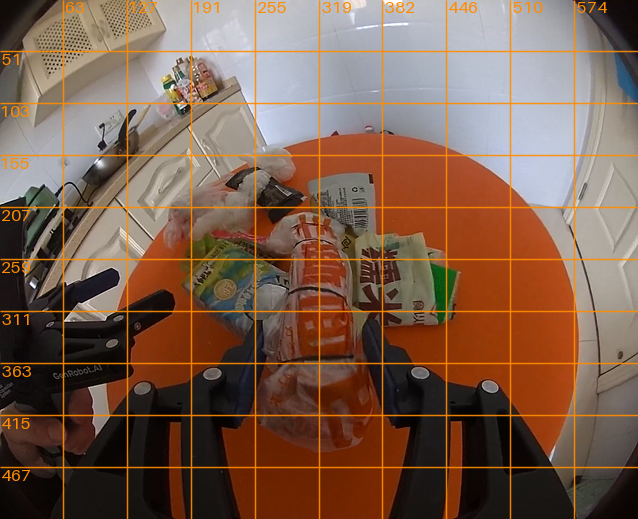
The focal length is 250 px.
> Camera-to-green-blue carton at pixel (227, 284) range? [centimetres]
approximately 16.1 cm
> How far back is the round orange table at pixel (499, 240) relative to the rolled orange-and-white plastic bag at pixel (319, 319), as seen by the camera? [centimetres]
approximately 5.9 cm
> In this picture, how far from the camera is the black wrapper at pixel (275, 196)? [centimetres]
approximately 25.9 cm
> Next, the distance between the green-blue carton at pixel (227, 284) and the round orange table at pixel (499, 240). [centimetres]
approximately 22.2 cm
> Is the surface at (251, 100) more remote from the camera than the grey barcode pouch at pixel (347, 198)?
yes
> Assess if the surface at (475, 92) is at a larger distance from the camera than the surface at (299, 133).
no
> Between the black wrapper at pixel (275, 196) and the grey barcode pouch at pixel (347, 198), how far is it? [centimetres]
approximately 10.1 cm
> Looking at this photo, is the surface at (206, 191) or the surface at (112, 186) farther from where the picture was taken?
the surface at (112, 186)
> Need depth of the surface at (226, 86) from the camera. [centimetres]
approximately 87.2 cm
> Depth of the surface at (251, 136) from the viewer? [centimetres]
approximately 103.7 cm
